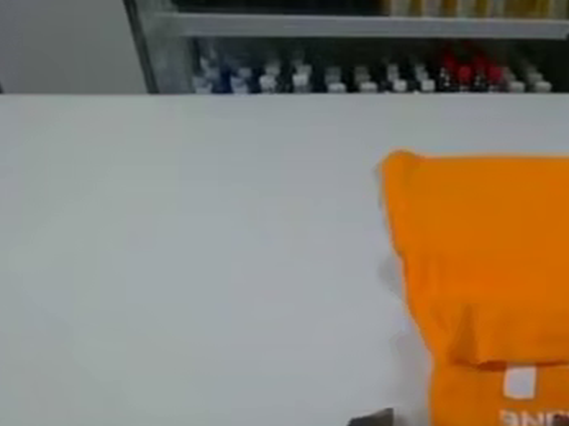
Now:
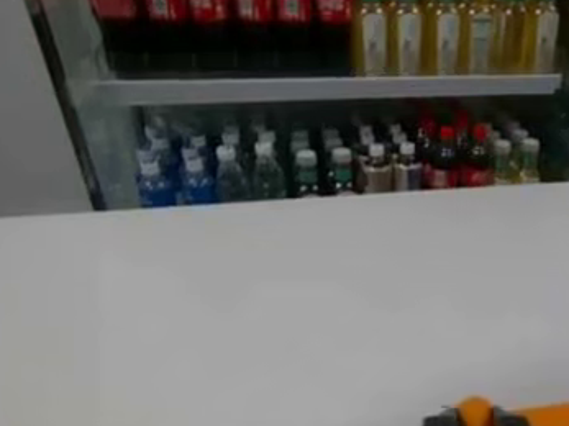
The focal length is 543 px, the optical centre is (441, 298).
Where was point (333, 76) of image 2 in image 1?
[366, 15]
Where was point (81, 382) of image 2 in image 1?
[159, 181]
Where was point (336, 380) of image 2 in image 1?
[312, 190]
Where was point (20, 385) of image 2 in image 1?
[124, 180]
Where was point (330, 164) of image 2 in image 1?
hidden
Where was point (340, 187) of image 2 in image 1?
hidden
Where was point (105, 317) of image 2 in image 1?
[173, 152]
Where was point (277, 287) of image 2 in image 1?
[284, 143]
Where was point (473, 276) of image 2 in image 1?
[419, 145]
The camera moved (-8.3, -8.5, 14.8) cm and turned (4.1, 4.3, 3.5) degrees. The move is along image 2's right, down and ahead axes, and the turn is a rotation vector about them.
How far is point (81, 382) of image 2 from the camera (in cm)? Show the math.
Same point in image 1: (159, 181)
Lens distortion: small
Corrected for the turn = (159, 181) rotated by (-4.1, -4.3, -3.5) degrees = (103, 236)
Disparity in y = 236 - 382 = -146 px
Pixels from centre = 236 - 298 = -62 px
Depth = (focal length * move down - pixels from centre * move ahead) / disparity = (543 * (-8.5) - (-62) * 14.8) / (-146) = (-4615.5 - (-917.6)) / (-146) = -3697.9 / (-146) = 25.3 cm
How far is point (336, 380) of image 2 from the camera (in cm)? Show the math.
Same point in image 1: (312, 190)
Lens distortion: small
Corrected for the turn = (312, 190) rotated by (-4.1, -4.3, -3.5) degrees = (265, 237)
Disparity in y = 237 - 380 = -143 px
Pixels from centre = 237 - 298 = -61 px
Depth = (focal length * move down - pixels from centre * move ahead) / disparity = (543 * (-8.5) - (-61) * 14.8) / (-143) = (-4615.5 - (-902.8)) / (-143) = -3712.7 / (-143) = 26.0 cm
